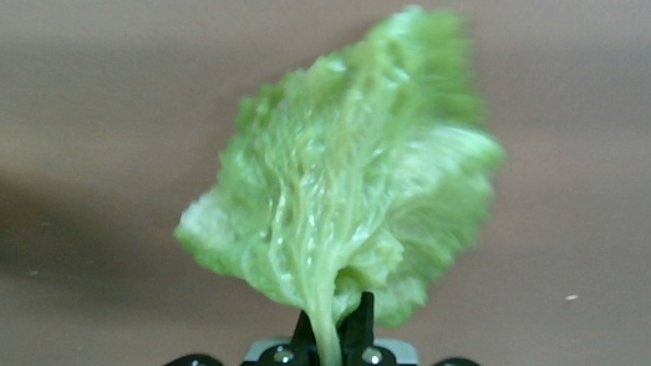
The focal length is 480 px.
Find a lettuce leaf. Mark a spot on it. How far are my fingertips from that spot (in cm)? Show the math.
Where the fingertips would meet: at (342, 322), depth ≈ 16.4 cm
Lettuce leaf: at (352, 188), depth ≈ 14.3 cm
Forward = object depth − fingertip depth = 14.3 − 16.4 = -2.1 cm
Right of the fingertips ≈ 0.5 cm
Down from the fingertips ≈ -4.7 cm
Distance = √(forward² + right² + down²) = √((-2.1)² + 0.5² + (-4.7)²) = 5.2 cm
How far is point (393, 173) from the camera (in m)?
0.151
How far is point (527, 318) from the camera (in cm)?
20.7
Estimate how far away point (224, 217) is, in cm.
15.3
